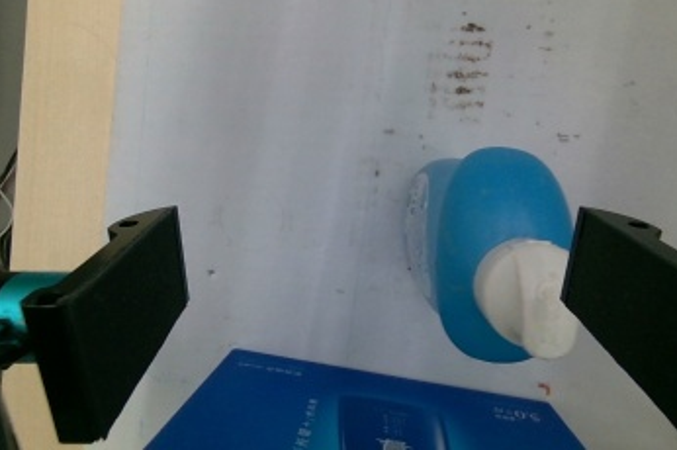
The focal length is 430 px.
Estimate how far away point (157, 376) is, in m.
0.342
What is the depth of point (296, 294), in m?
0.328
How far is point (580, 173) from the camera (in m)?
0.306
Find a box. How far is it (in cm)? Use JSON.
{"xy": [280, 404], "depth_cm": 26.1}
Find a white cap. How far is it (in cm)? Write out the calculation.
Pixel: (519, 274)
Edges: (516, 239), (533, 355)
Span in pixels = √((533 - 516)² + (355 - 239)²) = 117 px
True span ≈ 3.5 cm
Distance = focal length × true span / span in pixels = 430 × 3.5 / 117 = 12.9 cm
